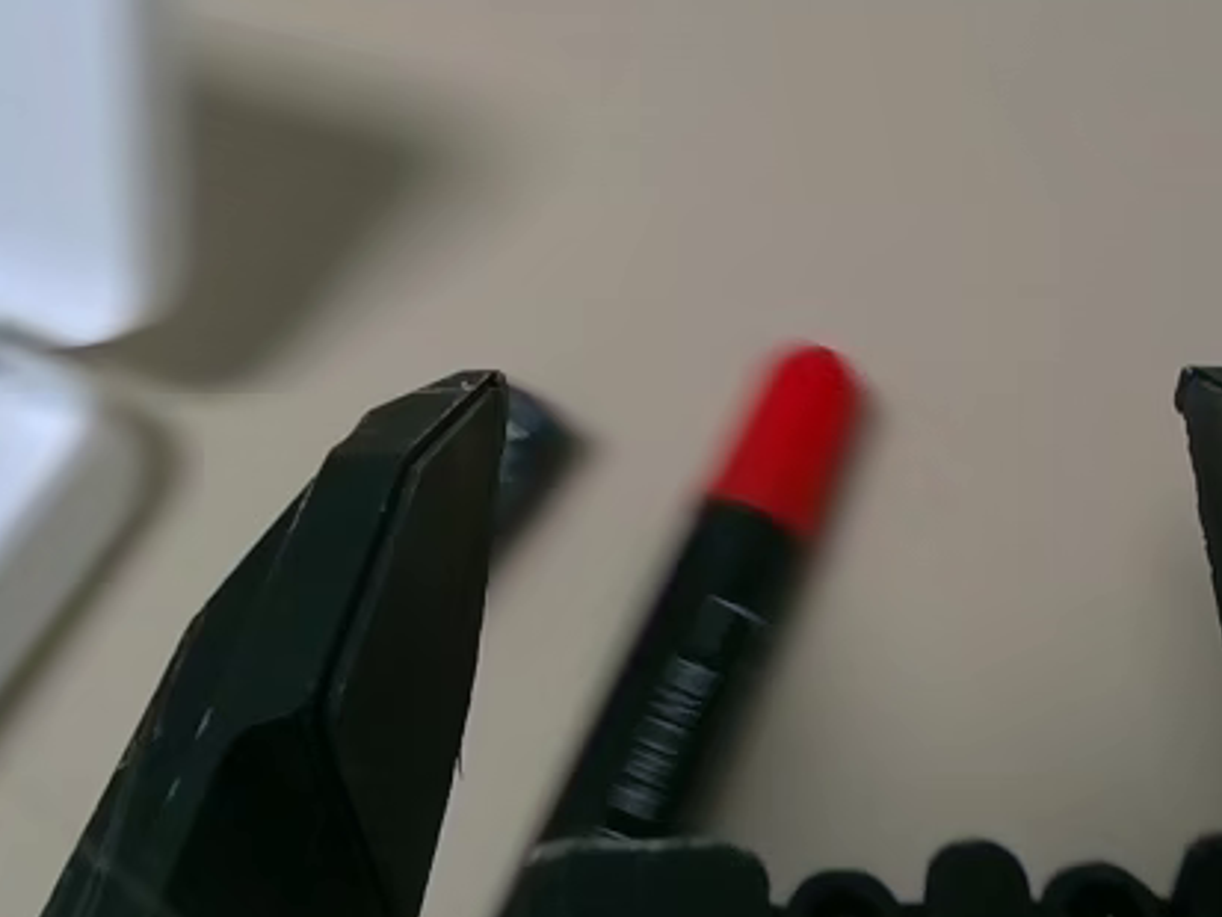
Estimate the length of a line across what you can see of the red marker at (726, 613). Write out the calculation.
Real size ≈ 1.6 cm
Edges: (665, 584), (767, 632)
Size in the image = √((767 − 665)² + (632 − 584)²) = 113 px
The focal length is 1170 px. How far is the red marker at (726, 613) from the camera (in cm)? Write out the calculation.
Depth = focal length × real size ÷ size in the image = 1170 × 1.6 ÷ 113 = 16.6 cm
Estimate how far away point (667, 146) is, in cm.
22.6
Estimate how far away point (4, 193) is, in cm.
18.4
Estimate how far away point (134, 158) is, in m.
0.171
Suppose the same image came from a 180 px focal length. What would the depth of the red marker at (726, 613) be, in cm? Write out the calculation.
Depth = focal length × real size ÷ size in the image = 180 × 1.6 ÷ 113 = 2.5 cm
